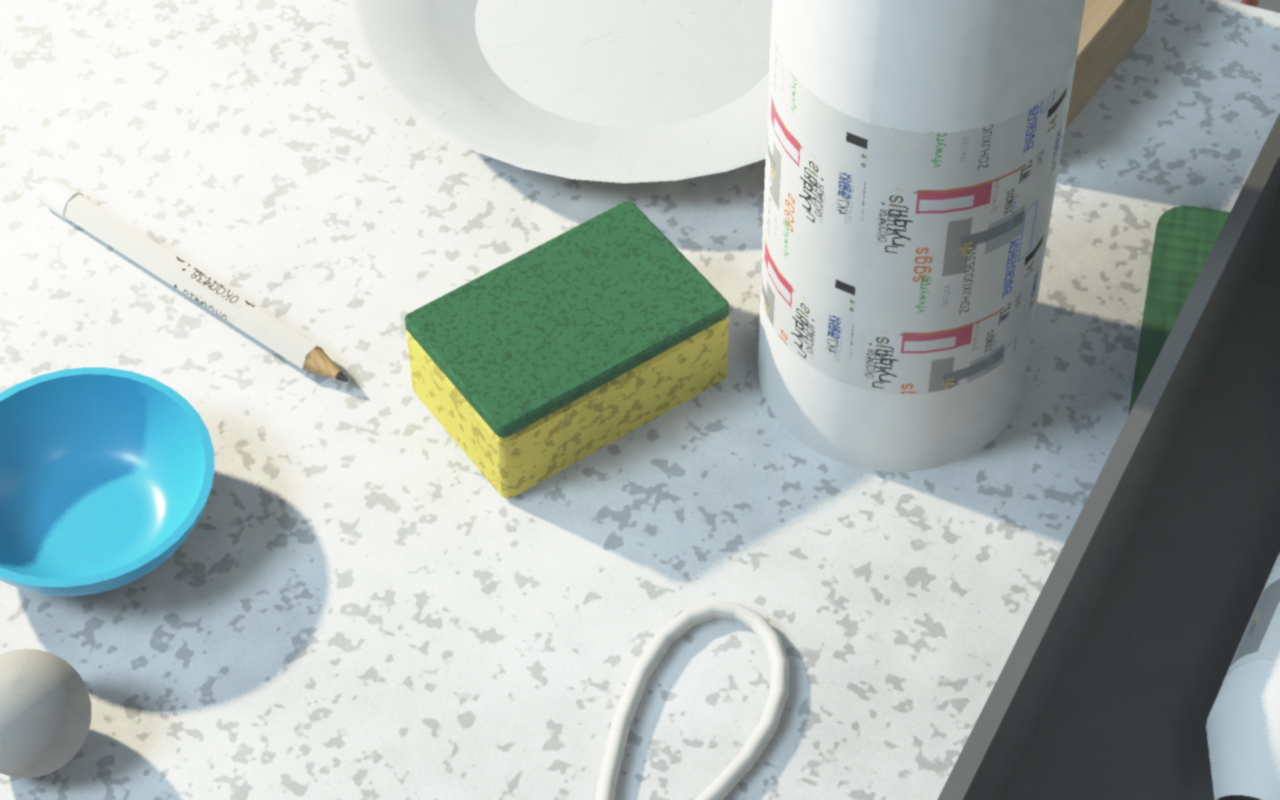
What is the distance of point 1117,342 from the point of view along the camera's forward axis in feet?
2.997

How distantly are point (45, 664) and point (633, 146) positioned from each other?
0.289m

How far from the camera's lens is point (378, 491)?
876 mm

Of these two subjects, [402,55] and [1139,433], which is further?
[402,55]

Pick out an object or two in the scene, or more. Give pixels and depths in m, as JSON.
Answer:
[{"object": "sponge", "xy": [567, 347], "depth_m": 0.864}, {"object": "pencil", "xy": [187, 278], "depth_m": 0.921}]

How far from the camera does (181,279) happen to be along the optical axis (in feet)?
3.025

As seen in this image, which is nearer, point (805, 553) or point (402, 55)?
point (805, 553)

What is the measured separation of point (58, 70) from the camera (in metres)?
0.998

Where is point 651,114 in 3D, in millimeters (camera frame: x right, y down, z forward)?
(4, -102, 976)

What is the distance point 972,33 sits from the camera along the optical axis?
28.78 inches

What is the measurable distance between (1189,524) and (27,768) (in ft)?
1.190

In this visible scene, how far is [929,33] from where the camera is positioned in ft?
2.396

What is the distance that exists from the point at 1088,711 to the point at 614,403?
17.8 cm

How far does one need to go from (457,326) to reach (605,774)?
156 millimetres

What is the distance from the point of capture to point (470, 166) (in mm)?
966

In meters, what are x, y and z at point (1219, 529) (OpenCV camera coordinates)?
(0.182, 0.041, 0.859)

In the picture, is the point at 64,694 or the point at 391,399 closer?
the point at 64,694

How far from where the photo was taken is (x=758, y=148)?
3.095 ft
